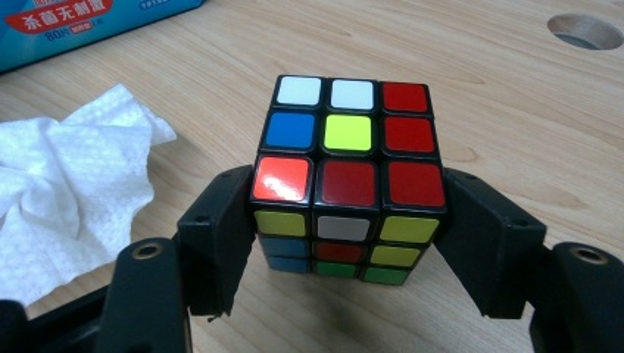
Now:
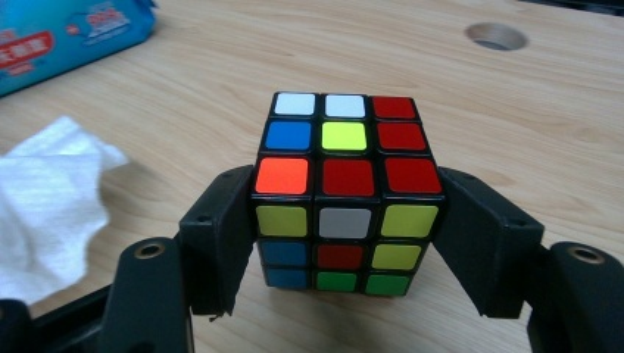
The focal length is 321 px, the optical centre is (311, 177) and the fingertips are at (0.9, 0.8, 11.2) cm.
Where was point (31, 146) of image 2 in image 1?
[87, 112]
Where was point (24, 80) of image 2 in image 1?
[83, 38]
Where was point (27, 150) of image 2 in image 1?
[83, 117]
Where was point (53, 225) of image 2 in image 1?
[103, 195]
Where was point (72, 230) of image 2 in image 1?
[120, 202]
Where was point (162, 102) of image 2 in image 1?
[212, 73]
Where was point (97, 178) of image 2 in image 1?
[147, 154]
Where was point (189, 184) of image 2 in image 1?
[231, 163]
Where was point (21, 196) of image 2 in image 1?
[76, 164]
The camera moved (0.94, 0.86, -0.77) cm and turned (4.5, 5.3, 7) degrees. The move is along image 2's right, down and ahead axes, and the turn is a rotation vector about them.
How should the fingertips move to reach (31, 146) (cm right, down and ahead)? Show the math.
In image 1: (87, 112)
Lens distortion: small
Without the rotation = (87, 112) rotated by (-4.5, -5.3, -7) degrees = (37, 165)
Shift in y = 165 - 146 = 19 px
Pixels from centre = 165 - 177 = -12 px
Depth = (focal length * move down - pixels from centre * move ahead) / shift = (321 * 0.86 - (-12) * (-0.77)) / 19 = (276.06 - 9.24) / 19 = 266.82 / 19 = 14.0 cm
Right of the camera = (x - centre x) * depth / focal length = (31 - 311) * 14.0 / 321 = -12.2 cm
Down from the camera = (y - centre y) * depth / focal length = (146 - 177) * 14.0 / 321 = -1.4 cm
Offset = (right, down, depth) - fingertips = (-12.2, -1.4, 14.0) - (0.9, 0.8, 11.2) = (-13.1, -2.2, 2.8) cm
Is that point where the fingertips would close? no
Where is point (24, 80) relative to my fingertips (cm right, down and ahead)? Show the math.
In image 1: (83, 38)
Lens distortion: small
Without the rotation = (83, 38) rotated by (-4.5, -5.3, -7) degrees = (28, 89)
Shift in y = 89 - 80 = 9 px, too small to triangulate
Depth by eye ~ 21.8 cm
Right of the camera ~ -19.7 cm
Down from the camera ~ -6.7 cm
Offset = (right, down, depth) - fingertips = (-19.7, -6.7, 21.8) - (0.9, 0.8, 11.2) = (-20.6, -7.5, 10.6) cm
Is that point where the fingertips would close? no
